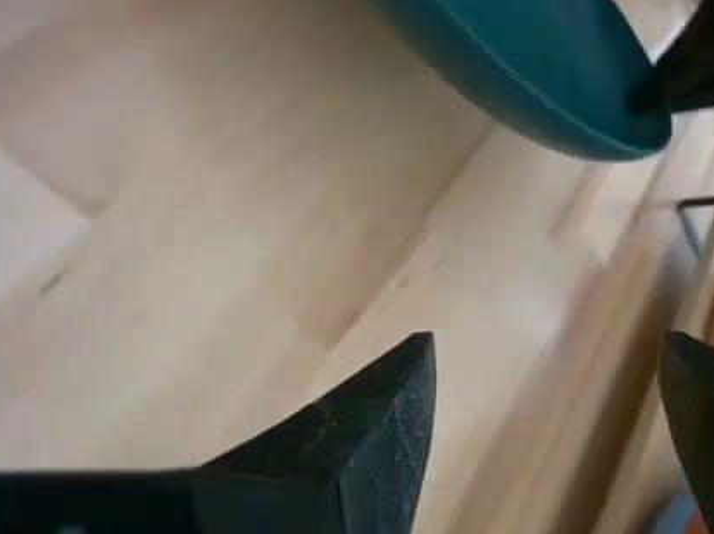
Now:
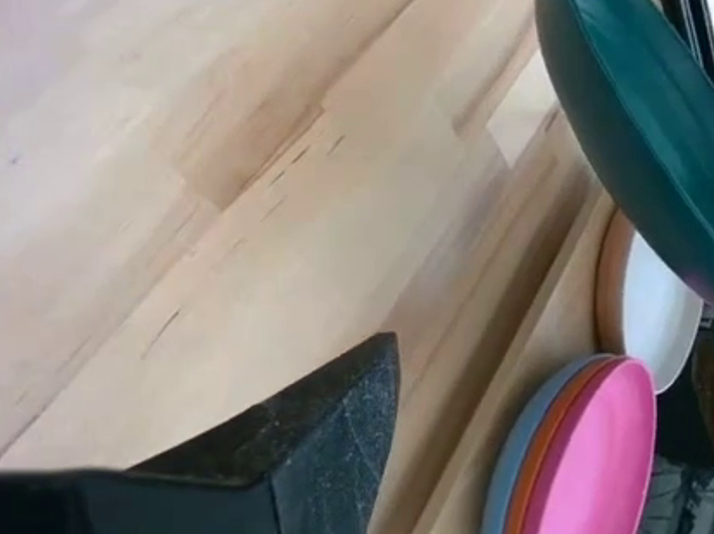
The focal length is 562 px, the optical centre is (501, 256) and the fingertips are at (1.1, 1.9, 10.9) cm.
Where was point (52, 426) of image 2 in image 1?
out of view
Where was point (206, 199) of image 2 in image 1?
[317, 341]
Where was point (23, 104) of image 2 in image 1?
[148, 261]
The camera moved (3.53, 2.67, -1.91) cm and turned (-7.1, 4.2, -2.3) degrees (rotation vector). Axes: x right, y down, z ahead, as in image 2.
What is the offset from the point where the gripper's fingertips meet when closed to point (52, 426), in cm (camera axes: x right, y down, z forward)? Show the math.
Same point in image 1: out of view, so can't triangulate
Depth by eye ~ 20.1 cm
Right of the camera ~ -16.3 cm
Down from the camera ~ 6.2 cm
Offset = (right, down, depth) - fingertips = (-16.3, 6.2, 20.1) - (1.1, 1.9, 10.9) = (-17.4, 4.3, 9.2) cm
Between the fingers? no
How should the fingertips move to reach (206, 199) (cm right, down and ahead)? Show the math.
Same point in image 1: (317, 341)
Lens distortion: small
Without the rotation = (317, 341) rotated by (7.1, -4.2, 2.3) degrees = (270, 264)
Disparity in y = 264 - 199 = 65 px
Pixels from centre = 264 - 256 = 8 px
Depth = (focal length * move down - pixels from centre * move ahead) / disparity = (562 * 2.67 - 8 * (-1.91)) / 65 = (1500.54 - (-15.28)) / 65 = 1515.82 / 65 = 23.3 cm
Right of the camera = (x - centre x) * depth / focal length = (206 - 501) * 23.3 / 562 = -12.2 cm
Down from the camera = (y - centre y) * depth / focal length = (199 - 256) * 23.3 / 562 = -2.4 cm
Offset = (right, down, depth) - fingertips = (-12.2, -2.4, 23.3) - (1.1, 1.9, 10.9) = (-13.3, -4.3, 12.4) cm
Between the fingers? no
